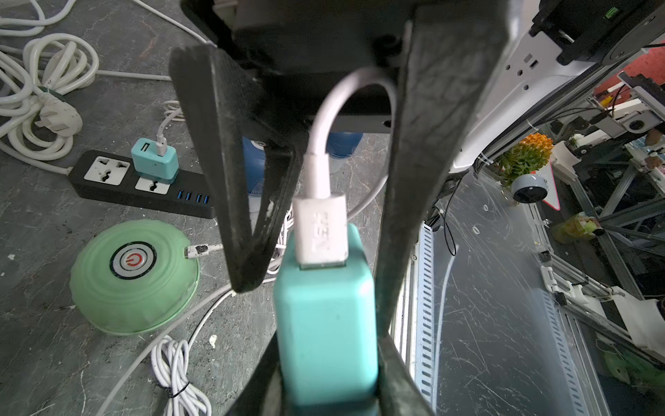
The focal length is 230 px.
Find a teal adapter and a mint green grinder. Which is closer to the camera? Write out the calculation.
Teal adapter: at (322, 299), depth ≈ 6.2 cm
Mint green grinder: at (135, 278), depth ≈ 18.6 cm
Comparison: 6.2 < 18.6
Answer: teal adapter
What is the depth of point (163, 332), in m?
0.256
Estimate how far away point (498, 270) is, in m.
0.562
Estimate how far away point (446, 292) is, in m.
0.459
